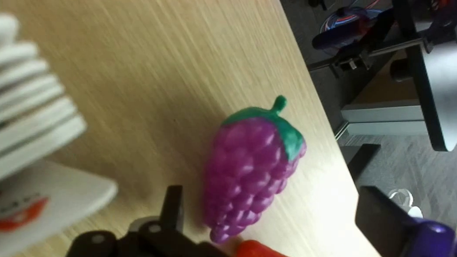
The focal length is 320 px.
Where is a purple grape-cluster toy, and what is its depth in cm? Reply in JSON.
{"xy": [259, 144], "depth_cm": 15.4}
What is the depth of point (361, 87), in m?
1.640
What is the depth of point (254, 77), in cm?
20.3
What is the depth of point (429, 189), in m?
2.238
